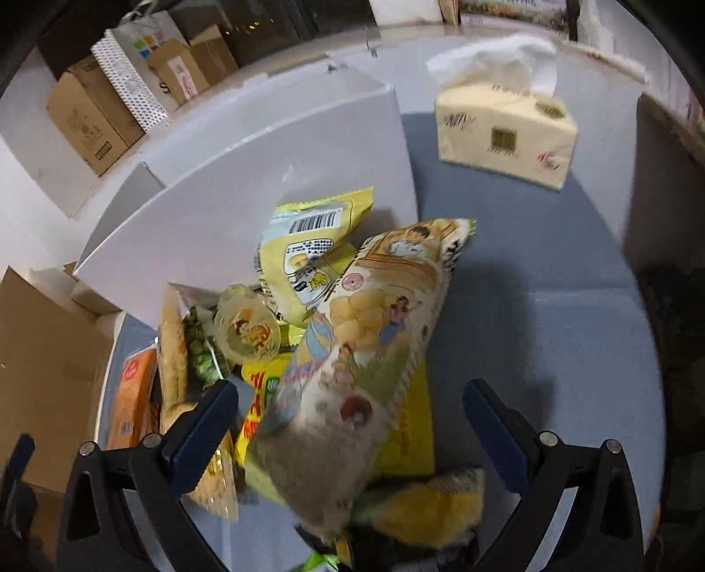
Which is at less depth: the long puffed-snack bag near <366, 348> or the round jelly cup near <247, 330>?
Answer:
long puffed-snack bag
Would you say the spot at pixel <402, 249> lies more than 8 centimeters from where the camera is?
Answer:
yes
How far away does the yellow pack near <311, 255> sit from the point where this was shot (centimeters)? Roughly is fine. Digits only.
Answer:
13
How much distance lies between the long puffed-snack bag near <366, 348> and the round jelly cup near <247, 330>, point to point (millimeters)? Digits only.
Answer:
93
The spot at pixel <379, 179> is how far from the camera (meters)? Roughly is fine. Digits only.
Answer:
0.16
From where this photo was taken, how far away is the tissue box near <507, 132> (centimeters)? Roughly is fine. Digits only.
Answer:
17
